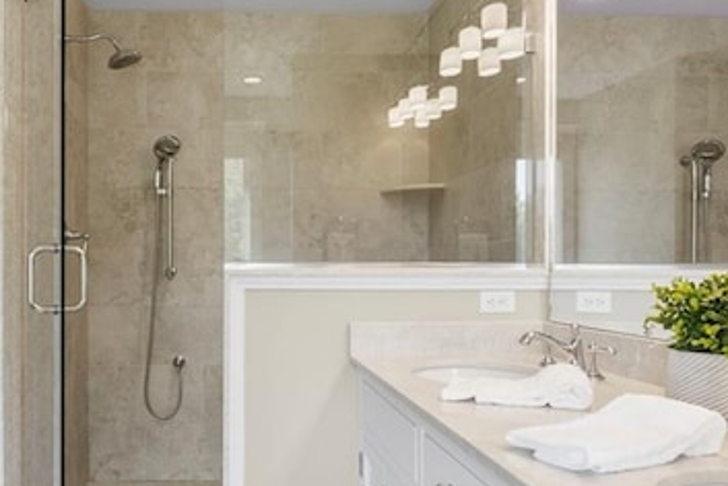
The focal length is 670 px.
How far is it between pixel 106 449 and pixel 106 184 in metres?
1.46

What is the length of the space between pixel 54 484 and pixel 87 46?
8.15 feet

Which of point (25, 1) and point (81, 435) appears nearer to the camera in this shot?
point (25, 1)

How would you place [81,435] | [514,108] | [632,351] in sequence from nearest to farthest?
[632,351] → [514,108] → [81,435]

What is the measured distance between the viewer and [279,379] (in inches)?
88.5

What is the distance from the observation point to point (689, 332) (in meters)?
1.42

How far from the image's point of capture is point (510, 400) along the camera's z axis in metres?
1.49

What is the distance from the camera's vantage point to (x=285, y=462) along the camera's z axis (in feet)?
7.32

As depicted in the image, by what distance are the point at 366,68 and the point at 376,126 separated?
0.84 ft

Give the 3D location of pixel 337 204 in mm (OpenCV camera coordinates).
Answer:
(-116, -148, 2689)

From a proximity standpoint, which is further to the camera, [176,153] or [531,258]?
[176,153]

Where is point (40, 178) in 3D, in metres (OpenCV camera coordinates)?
(-1.07, -0.22, 2.09)

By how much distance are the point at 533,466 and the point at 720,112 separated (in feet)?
3.33

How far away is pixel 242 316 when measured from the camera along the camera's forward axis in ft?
7.35

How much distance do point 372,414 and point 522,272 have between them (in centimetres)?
76

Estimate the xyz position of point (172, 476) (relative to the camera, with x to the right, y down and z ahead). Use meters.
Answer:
(-1.05, 1.29, 3.52)

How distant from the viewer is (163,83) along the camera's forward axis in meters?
3.60

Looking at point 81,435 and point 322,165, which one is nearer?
point 322,165

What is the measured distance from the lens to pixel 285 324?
7.43 feet

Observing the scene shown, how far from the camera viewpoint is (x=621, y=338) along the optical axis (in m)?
1.91

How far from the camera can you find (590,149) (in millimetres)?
2214

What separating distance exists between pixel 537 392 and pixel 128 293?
2614mm

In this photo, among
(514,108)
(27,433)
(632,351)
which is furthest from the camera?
(514,108)
